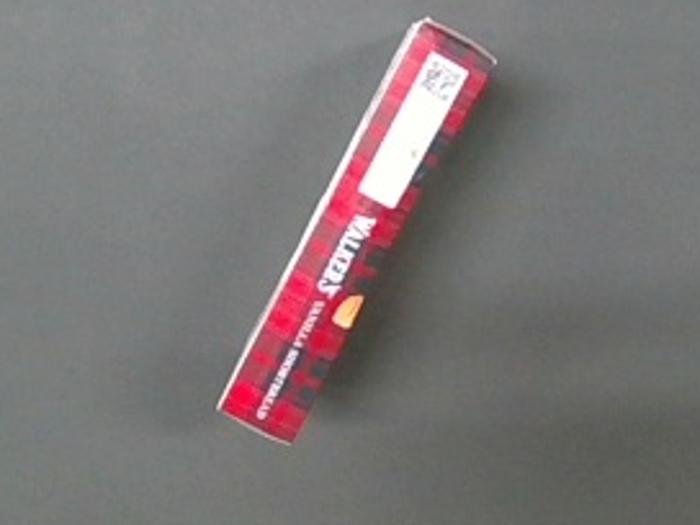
[request] What's the distance between the surface at (431,137) and the surface at (461,456)?
[1] 0.213 metres
[2] 0.430 metres
[reply] 1
[request] Check the photo: how much farther is the surface at (528,266) than the surface at (428,137)?
[1] 0.009 metres
[2] 0.097 metres
[3] 0.045 metres
[4] 0.020 metres
[reply] 2
[request] Camera distance of the surface at (431,137)?
[1] 0.471 metres
[2] 1.446 metres
[3] 0.685 metres
[4] 0.995 metres
[reply] 1
